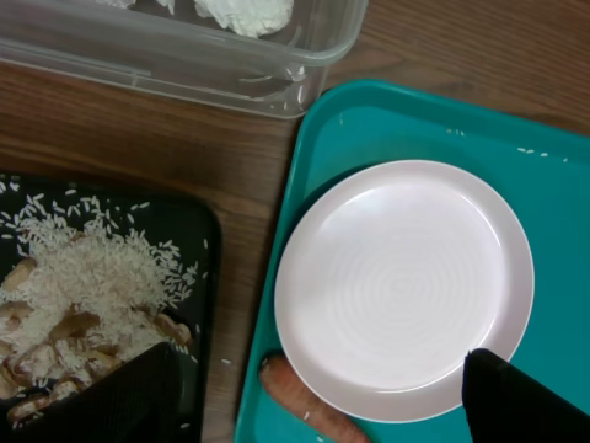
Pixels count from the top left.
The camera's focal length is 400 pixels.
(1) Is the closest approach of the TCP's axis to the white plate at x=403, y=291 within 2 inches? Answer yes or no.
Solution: no
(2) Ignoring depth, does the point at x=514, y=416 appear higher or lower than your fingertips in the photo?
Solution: lower
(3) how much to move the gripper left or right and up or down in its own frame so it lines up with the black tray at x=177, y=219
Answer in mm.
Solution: left by 97 millimeters and down by 42 millimeters
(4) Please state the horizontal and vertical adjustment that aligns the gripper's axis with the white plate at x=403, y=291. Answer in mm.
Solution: right by 58 millimeters and down by 102 millimeters
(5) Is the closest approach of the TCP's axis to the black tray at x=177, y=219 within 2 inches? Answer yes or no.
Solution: no
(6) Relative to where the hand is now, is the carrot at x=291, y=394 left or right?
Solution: left
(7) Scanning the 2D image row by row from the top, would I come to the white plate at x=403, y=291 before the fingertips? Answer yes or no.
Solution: yes
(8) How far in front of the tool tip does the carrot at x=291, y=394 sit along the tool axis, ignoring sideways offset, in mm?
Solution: 118 millimeters
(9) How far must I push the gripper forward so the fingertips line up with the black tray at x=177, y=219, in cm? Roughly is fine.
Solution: 17 centimeters
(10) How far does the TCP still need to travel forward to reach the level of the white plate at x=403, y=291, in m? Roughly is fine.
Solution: 0.17 meters
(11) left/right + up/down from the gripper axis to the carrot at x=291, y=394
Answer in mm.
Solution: left by 22 millimeters and down by 149 millimeters
